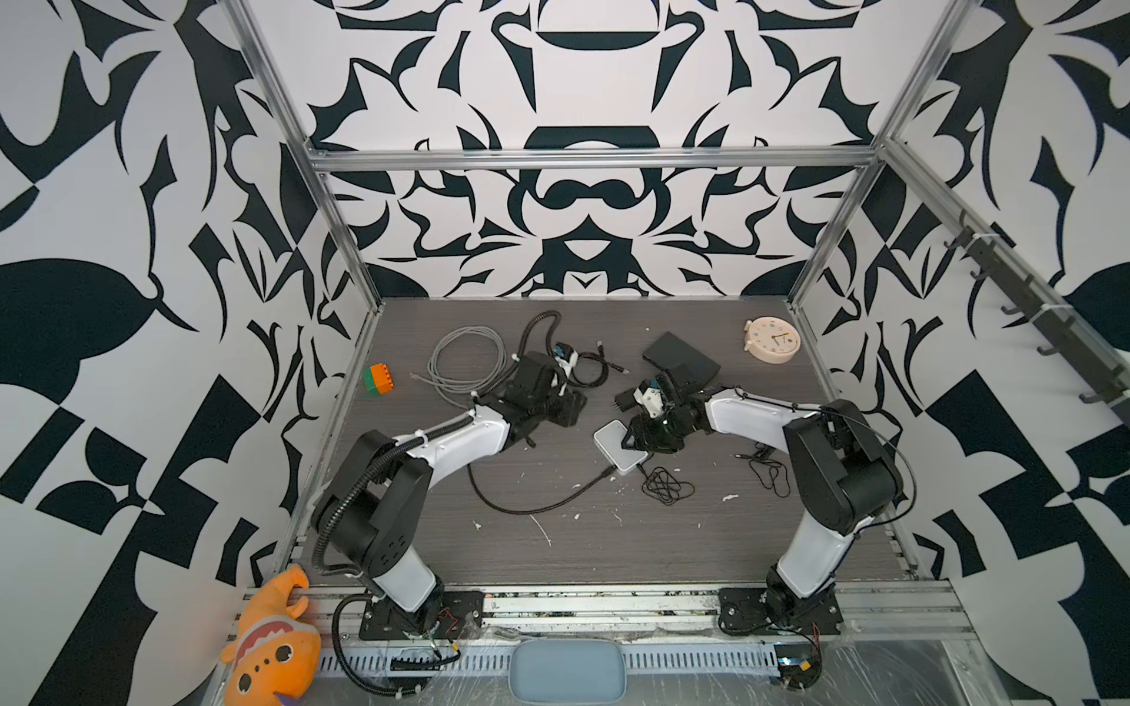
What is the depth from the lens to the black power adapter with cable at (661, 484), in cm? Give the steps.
Actual span ≈ 11.1 cm
Edge pixels: (636, 469), (686, 498)
Span in the image = √((686 − 636)² + (498 − 469)²) = 58 px
Focal length ≈ 450 px
Depth = focal length × actual span ÷ span in the image = 450 × 11.1 ÷ 58 = 86.1 cm
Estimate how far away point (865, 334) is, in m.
1.011
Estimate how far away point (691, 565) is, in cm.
81.2
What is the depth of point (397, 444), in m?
0.500
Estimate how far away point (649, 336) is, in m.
1.170
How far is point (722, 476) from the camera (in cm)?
91.1
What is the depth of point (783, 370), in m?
1.100
